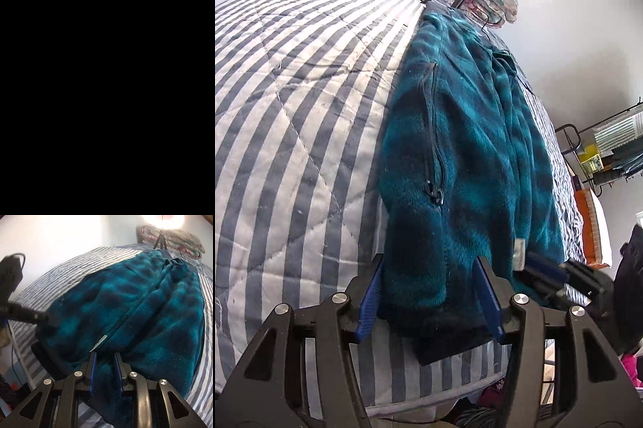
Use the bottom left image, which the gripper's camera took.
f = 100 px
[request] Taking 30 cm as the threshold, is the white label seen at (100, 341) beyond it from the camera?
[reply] No
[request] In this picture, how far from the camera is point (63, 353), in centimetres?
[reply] 14.5
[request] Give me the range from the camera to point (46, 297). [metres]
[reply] 0.274
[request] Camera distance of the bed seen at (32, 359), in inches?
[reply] 5.9
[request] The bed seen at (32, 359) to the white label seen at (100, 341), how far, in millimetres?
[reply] 147
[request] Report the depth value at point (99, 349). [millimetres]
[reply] 130
